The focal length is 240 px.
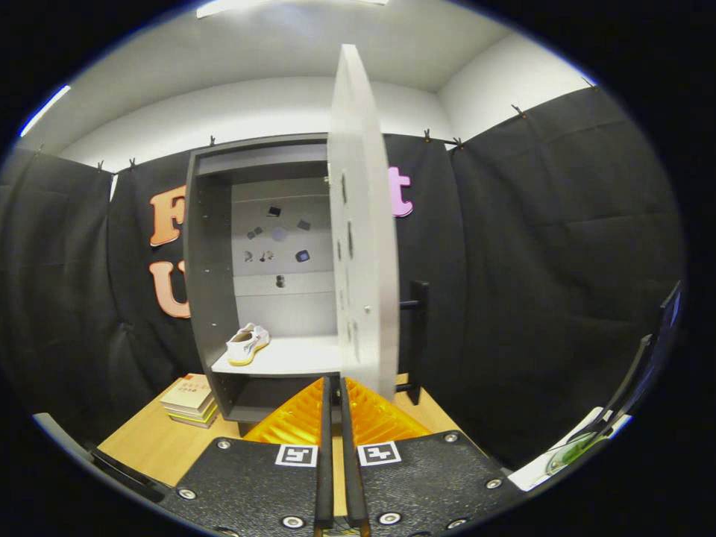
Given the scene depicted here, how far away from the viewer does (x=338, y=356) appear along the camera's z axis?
611 mm

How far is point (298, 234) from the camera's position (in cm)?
81.6

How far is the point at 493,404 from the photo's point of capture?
0.924m

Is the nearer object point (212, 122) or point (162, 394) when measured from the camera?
point (162, 394)

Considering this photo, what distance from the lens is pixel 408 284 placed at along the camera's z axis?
1.129m

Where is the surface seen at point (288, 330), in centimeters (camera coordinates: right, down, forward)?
(-24.1, 25.1, 80.5)

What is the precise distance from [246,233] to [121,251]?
83.1 cm

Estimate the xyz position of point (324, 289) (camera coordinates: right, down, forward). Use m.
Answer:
(-0.114, 0.083, 0.820)

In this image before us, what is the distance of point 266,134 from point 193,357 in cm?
154.3

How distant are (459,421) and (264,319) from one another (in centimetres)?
131.5

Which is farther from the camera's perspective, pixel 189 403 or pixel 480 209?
pixel 480 209

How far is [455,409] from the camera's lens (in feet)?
3.803

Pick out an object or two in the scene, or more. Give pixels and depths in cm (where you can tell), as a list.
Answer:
- shelf [290,362]: 56.5 cm
- desk [164,447]

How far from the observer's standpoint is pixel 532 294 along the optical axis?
2.794ft

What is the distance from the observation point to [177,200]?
90.8cm

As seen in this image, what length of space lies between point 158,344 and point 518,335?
5.872ft

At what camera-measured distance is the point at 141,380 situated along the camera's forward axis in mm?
787
